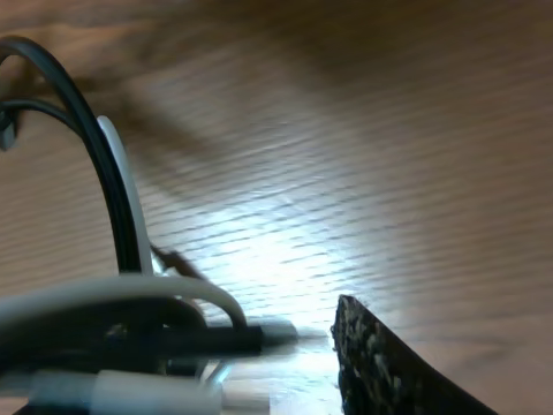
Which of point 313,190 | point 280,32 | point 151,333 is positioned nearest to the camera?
point 151,333

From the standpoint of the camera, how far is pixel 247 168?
15.4 centimetres

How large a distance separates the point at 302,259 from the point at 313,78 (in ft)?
0.253

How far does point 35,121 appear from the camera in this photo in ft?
0.484

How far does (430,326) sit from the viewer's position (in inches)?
7.11

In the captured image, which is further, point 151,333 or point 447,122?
point 447,122

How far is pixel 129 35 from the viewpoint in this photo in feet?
0.441

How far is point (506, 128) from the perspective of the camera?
145 mm

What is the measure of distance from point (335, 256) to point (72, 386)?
12.5 cm

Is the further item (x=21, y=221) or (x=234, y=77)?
(x=21, y=221)

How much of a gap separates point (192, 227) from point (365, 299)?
8.6cm

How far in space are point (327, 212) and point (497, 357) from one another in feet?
0.367

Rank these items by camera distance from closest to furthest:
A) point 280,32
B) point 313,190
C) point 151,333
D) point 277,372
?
point 151,333 < point 280,32 < point 313,190 < point 277,372

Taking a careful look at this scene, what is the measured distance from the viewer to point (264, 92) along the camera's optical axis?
142 mm

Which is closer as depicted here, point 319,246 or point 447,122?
point 447,122

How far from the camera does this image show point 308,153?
0.151m

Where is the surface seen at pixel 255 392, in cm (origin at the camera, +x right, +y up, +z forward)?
(-1.2, -10.0, 20.2)

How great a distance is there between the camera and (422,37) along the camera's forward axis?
13.4 cm

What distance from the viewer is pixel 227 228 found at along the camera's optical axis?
164mm

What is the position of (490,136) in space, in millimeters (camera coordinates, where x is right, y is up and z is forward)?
(80, 27, 146)

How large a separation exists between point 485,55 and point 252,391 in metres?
0.187

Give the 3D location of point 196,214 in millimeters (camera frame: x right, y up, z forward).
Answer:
(-35, -3, 162)

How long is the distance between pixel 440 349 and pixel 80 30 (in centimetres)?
21.0
